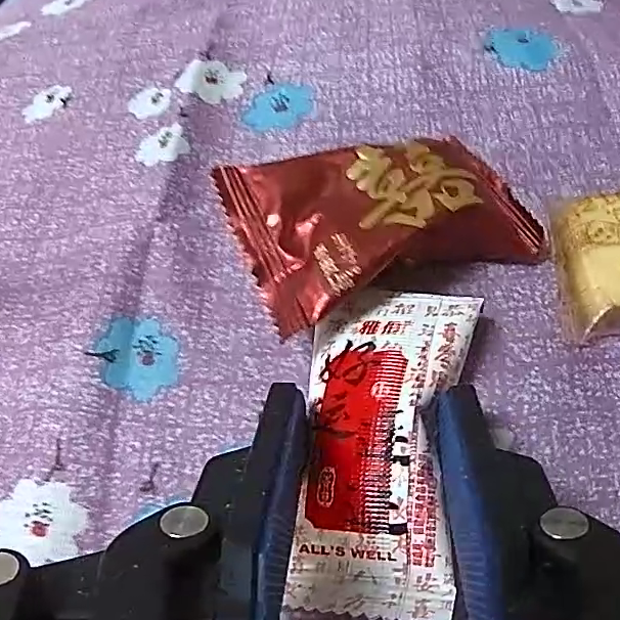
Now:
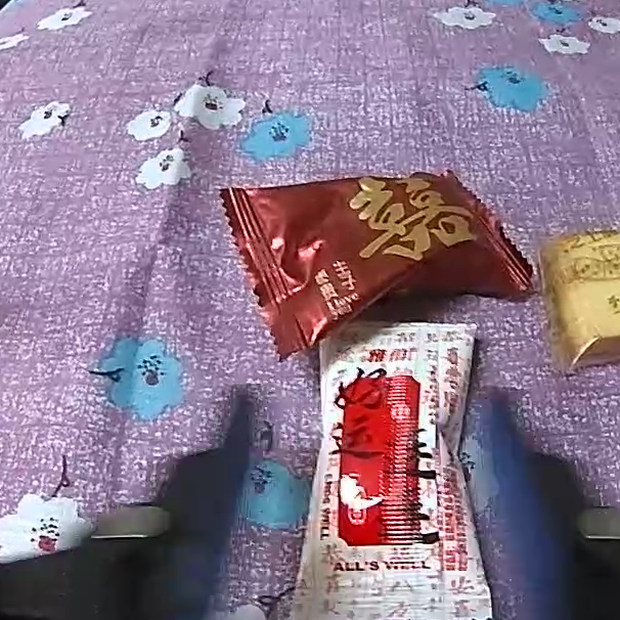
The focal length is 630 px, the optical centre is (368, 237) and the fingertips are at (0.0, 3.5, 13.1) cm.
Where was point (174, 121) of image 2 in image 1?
[174, 97]
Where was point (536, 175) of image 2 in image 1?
[547, 137]
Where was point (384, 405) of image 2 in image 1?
[366, 381]
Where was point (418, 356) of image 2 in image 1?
[412, 330]
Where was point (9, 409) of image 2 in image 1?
[7, 394]
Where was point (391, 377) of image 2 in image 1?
[379, 351]
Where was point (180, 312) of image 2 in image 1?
[177, 290]
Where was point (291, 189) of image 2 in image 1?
[286, 164]
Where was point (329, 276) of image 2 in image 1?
[329, 250]
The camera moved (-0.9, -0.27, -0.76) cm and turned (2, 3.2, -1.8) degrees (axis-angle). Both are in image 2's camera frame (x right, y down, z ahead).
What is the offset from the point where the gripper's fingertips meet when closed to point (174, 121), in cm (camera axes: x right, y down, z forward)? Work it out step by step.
Same point in image 1: (174, 97)
Lens distortion: small
With the camera's turn undone = (174, 97) rotated by (-2, -3.2, 1.8) degrees = (141, 111)
Shift in x = 141 − 174 = -33 px
Pixels from centre = 141 − 368 = -227 px
Depth = (focal length × move right − pixels from centre × move ahead) / shift = (630 × (-0.9) − (-227) × (-0.76)) / (-33) = (-567 − 172.52) / (-33) = -739.52 / (-33) = 22.4 cm
Right of the camera ≈ -7.2 cm
Down from the camera ≈ -4.3 cm
From the fingertips = (right, down, depth) − fingertips = (-7.2, -4.3, 22.4) − (0.0, 3.5, 13.1) = (-7.2, -7.8, 9.3) cm
Would the fingertips close on that exact spot? no
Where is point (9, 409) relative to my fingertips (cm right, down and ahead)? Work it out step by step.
Same point in image 1: (7, 394)
Lens distortion: large, but it has little effect on this depth
With the camera's turn undone = (7, 394) rotated by (-2, -3.2, 1.8) degrees = (-50, 411)
Shift in x = -50 − 9 = -59 px
Pixels from centre = -50 − 368 = -418 px
Depth = (focal length × move right − pixels from centre × move ahead) / shift = (630 × (-0.9) − (-418) × (-0.76)) / (-59) = (-567 − 317.68) / (-59) = -884.68 / (-59) = 15.0 cm
Right of the camera ≈ -10.0 cm
Down from the camera ≈ 4.8 cm
From the fingertips = (right, down, depth) − fingertips = (-10.0, 4.8, 15.0) − (0.0, 3.5, 13.1) = (-10.0, 1.3, 1.9) cm
Would the fingertips close on that exact spot? no
